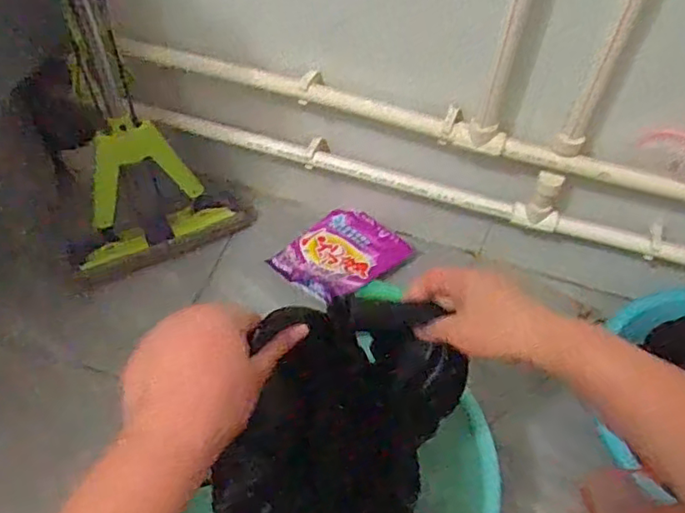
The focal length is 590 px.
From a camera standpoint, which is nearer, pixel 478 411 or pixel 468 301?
pixel 468 301

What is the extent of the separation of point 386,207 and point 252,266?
26.3cm

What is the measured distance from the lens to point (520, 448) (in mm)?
822

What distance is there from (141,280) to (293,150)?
12.66 inches

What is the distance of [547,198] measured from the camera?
794mm

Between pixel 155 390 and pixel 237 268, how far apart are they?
0.670 meters

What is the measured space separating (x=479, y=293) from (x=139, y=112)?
638 mm

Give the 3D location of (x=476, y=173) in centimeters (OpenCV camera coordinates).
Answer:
(19.3, -12.0, 85.5)

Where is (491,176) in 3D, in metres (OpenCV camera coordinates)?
(0.212, -0.114, 0.842)

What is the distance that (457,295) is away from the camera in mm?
469

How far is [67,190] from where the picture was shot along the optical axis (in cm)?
86.2

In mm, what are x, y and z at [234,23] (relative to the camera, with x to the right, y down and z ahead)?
(-147, -317, 804)

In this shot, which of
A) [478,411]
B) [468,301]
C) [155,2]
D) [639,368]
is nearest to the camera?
[639,368]

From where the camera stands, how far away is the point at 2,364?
85.8cm

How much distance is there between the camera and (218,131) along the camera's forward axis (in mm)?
912

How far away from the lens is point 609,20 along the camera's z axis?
1.950 ft

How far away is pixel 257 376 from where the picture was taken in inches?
14.18

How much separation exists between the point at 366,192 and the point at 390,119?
273 mm

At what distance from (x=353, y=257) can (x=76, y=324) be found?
0.445 metres

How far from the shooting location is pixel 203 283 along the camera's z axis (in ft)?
3.196

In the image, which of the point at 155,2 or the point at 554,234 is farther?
the point at 554,234

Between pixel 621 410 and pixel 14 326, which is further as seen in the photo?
pixel 14 326

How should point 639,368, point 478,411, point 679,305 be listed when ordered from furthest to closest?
1. point 679,305
2. point 478,411
3. point 639,368
